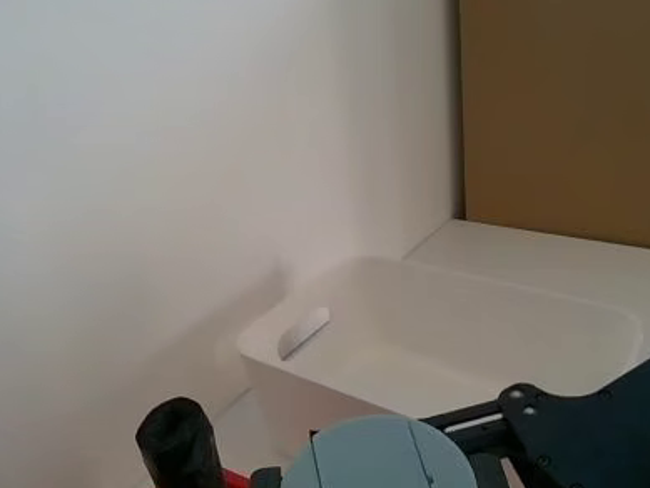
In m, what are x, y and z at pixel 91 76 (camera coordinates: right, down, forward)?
(-0.172, -0.124, 0.497)

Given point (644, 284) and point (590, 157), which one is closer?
point (644, 284)

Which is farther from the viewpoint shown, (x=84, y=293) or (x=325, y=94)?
(x=325, y=94)

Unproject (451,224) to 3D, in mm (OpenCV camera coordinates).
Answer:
(192, -28, 990)

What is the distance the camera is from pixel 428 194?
3.118ft

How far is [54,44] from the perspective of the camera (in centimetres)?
47.1

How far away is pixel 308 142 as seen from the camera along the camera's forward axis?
2.342ft

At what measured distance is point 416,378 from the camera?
2.177 ft

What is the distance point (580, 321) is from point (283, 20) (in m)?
0.397

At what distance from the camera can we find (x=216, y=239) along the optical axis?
62.8 cm

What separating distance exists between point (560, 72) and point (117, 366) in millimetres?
650

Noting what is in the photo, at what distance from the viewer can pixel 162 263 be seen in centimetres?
57.9

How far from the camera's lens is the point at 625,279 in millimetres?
805

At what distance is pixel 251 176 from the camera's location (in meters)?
0.653

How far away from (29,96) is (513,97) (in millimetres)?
642

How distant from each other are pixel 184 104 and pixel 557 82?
518 mm

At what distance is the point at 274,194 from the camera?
68.4 centimetres

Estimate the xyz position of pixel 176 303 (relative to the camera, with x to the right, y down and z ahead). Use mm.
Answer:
(-134, 54, 599)

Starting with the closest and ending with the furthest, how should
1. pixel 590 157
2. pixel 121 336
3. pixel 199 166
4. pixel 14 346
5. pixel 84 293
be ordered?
pixel 14 346, pixel 84 293, pixel 121 336, pixel 199 166, pixel 590 157

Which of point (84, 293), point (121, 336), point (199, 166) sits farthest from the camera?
point (199, 166)

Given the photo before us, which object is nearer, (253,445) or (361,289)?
(253,445)

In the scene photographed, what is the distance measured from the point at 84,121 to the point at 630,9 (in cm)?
63.8

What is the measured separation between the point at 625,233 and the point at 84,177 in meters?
0.697
